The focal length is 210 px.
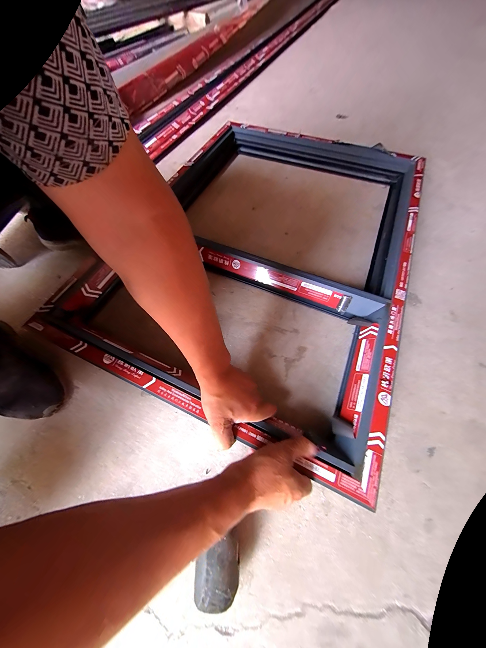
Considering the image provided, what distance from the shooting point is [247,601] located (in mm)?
301

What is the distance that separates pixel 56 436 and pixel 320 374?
1.778 ft

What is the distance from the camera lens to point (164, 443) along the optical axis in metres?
0.397

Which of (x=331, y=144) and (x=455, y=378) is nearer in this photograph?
(x=455, y=378)

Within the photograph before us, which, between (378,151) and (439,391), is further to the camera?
(378,151)

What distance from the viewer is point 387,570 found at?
31.2cm

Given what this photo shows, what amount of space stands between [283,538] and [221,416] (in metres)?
0.222

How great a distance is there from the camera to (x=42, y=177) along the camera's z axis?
0.496ft

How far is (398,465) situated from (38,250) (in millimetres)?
1072

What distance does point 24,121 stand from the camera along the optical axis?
125 mm

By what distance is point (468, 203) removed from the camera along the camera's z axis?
640mm

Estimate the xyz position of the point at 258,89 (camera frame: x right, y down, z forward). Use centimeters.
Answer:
(7.6, -114.5, 101.9)

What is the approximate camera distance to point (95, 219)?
0.600 ft

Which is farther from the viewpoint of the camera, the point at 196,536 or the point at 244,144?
the point at 244,144

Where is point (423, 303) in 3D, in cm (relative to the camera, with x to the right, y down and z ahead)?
(45.3, -5.1, 52.2)

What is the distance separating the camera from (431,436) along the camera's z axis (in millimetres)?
392

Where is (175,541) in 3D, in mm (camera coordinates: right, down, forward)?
(-57, 182, 175)

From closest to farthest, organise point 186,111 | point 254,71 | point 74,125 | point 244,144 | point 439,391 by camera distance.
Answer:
1. point 74,125
2. point 439,391
3. point 244,144
4. point 186,111
5. point 254,71

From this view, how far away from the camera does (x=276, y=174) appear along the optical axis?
0.769m

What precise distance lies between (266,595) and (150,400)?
35.3 cm

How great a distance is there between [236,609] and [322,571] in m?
0.135

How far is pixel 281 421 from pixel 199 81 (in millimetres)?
1504

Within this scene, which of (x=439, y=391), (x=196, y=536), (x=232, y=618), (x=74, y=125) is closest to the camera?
(x=74, y=125)
